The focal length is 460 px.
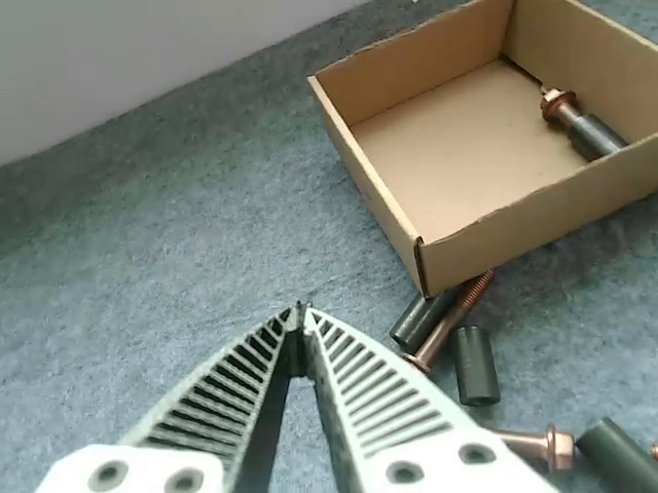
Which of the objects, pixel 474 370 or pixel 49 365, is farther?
pixel 49 365

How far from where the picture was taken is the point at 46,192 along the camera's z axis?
48.5 cm

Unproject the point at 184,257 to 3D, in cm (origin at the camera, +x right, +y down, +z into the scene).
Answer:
(-10.9, 0.8, 35.1)

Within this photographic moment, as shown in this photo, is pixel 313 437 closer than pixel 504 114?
Yes

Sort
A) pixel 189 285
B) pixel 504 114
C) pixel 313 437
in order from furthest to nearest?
pixel 189 285, pixel 504 114, pixel 313 437

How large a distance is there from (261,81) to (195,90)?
0.08 meters

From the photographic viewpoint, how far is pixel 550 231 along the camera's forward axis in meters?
0.23

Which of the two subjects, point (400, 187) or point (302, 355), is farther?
point (400, 187)

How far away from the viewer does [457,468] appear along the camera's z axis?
0.234 feet

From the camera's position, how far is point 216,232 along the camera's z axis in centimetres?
35.2

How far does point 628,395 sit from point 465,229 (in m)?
0.10

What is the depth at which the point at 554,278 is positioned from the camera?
23.4cm

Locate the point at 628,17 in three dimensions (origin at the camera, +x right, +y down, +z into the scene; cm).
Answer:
(19.9, -15.1, 30.6)

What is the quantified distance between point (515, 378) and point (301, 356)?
0.14 m

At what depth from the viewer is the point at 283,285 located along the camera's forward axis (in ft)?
0.98

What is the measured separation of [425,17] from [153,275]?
305 millimetres

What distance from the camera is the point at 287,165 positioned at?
1.182ft

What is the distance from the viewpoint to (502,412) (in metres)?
0.21

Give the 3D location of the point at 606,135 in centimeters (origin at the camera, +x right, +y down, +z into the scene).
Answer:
(14.6, -5.9, 24.5)

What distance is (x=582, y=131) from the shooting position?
0.25 metres

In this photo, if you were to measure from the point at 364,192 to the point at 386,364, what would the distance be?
0.598 feet

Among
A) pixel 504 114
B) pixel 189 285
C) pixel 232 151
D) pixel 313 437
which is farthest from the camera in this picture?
pixel 232 151

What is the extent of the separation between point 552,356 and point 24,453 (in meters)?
0.34
